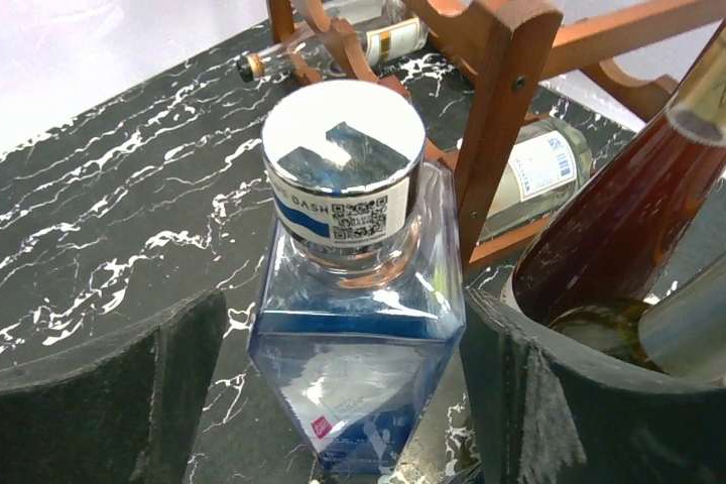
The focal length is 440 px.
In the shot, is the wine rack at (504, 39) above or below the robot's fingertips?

Above

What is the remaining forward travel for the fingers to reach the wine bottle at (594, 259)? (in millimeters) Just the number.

60

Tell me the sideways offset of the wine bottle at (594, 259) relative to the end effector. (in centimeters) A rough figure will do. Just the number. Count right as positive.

+13

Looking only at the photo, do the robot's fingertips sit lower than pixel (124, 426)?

No

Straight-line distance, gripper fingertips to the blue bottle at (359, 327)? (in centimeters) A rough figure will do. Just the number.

4

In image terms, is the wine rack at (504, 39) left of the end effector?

No

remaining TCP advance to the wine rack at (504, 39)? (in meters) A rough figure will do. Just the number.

0.12

